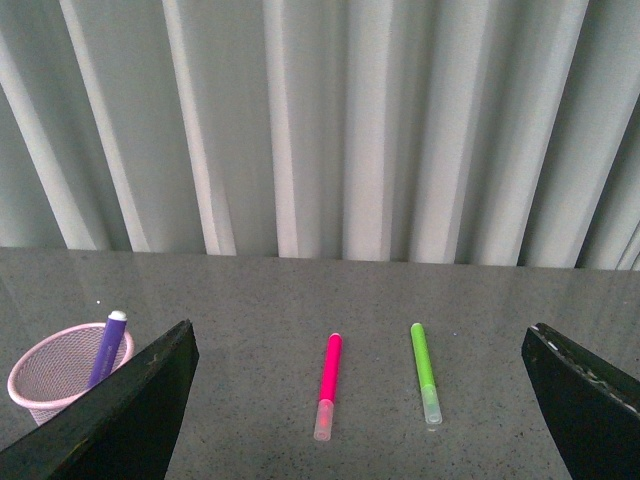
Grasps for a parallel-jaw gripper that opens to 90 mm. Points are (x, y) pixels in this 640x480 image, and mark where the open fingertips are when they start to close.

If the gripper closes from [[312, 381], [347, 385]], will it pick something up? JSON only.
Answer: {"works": true}

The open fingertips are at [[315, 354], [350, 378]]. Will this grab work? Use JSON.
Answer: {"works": true}

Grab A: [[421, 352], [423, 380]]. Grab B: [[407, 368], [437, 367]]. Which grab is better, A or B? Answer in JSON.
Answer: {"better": "B", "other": "too_narrow"}

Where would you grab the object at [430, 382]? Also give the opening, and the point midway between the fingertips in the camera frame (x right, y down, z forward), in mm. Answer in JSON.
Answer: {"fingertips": [[406, 370], [439, 371]], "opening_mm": 37, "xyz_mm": [113, 139, 438]}

